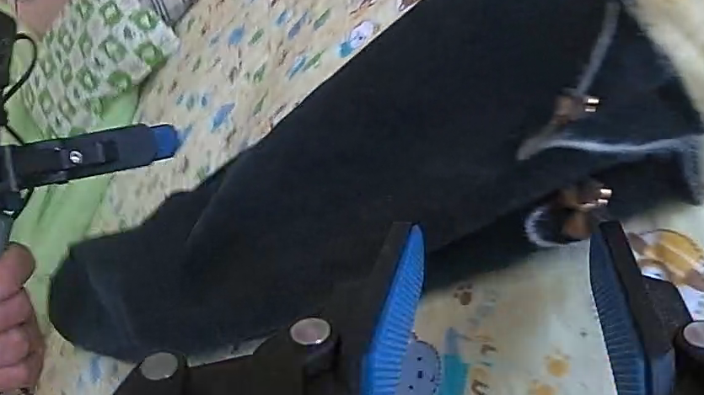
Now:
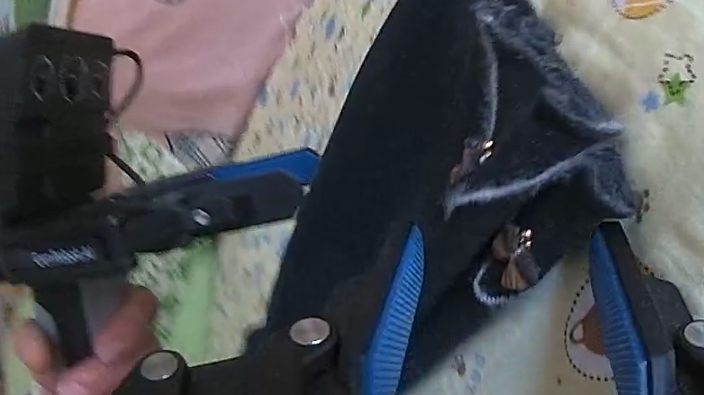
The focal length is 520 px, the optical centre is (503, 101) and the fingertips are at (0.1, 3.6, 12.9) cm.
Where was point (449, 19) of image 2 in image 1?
out of view
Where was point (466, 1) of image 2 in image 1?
out of view
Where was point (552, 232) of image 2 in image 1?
[631, 196]
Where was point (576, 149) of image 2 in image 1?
[681, 134]
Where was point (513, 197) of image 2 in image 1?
[615, 156]
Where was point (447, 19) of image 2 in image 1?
out of view
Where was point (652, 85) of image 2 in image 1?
out of view
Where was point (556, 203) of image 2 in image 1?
[642, 173]
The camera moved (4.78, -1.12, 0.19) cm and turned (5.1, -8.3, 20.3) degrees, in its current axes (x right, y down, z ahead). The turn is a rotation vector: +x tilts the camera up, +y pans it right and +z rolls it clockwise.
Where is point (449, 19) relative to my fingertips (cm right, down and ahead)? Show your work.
Match in image 1: out of view, so can't triangulate
Depth: about 15.9 cm
Right of the camera = (x - centre x) * depth / focal length = (449 - 503) * 15.9 / 520 = -1.7 cm
Down from the camera = (y - centre y) * depth / focal length = (19 - 101) * 15.9 / 520 = -2.5 cm
From the fingertips = (right, down, depth) - fingertips = (-1.7, -2.5, 15.9) - (0.1, 3.6, 12.9) = (-1.8, -6.1, 3.0) cm
Between the fingers? no
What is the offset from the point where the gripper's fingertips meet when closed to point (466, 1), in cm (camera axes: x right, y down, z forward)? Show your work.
Match in image 1: out of view, so can't triangulate
Depth: about 15.8 cm
Right of the camera = (x - centre x) * depth / focal length = (466 - 503) * 15.8 / 520 = -1.1 cm
Down from the camera = (y - centre y) * depth / focal length = (1 - 101) * 15.8 / 520 = -3.0 cm
From the fingertips = (right, down, depth) - fingertips = (-1.1, -3.0, 15.8) - (0.1, 3.6, 12.9) = (-1.2, -6.6, 2.9) cm
Between the fingers? no
